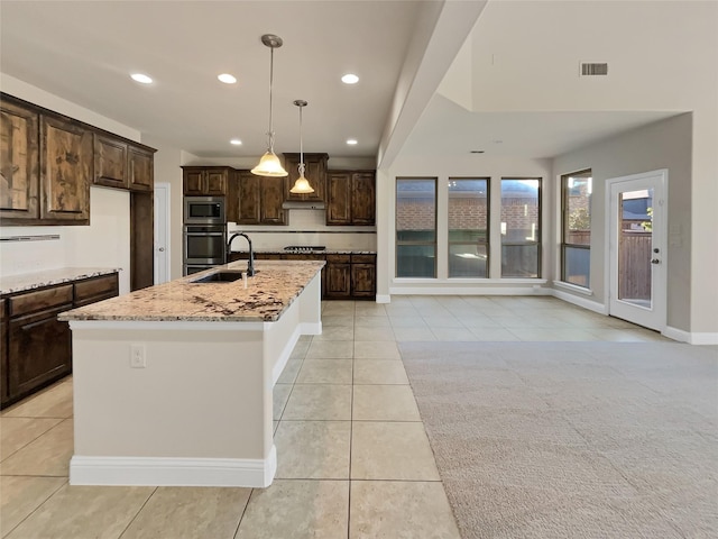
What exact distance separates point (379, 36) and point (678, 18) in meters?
3.54

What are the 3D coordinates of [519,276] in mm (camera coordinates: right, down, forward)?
(3173, 144, 7465)

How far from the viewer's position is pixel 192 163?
23.2 ft

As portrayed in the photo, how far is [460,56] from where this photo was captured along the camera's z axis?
4.10 m

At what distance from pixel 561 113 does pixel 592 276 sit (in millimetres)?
2844

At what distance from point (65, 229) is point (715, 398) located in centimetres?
601

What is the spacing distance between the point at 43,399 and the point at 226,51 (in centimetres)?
295

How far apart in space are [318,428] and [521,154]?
6262mm

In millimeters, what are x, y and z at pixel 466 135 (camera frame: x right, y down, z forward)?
(1547, -1936, 5469)

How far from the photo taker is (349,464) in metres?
2.02

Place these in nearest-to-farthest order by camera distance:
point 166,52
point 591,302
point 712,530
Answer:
point 712,530 → point 166,52 → point 591,302

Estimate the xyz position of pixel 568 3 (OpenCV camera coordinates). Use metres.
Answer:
(2.14, -2.71, 3.88)

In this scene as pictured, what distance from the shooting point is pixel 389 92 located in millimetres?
3758

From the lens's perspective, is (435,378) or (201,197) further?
(201,197)

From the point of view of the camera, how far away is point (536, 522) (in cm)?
161

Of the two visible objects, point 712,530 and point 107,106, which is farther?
point 107,106

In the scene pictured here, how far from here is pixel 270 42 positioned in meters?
2.78

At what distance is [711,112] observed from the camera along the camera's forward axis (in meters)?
4.14

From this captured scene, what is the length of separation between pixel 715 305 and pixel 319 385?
14.6 feet

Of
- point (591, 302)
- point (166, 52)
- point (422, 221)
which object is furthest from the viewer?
point (422, 221)

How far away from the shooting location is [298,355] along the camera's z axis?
3.76 metres

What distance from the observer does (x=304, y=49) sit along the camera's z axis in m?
2.92

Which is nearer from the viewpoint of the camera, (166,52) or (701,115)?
(166,52)
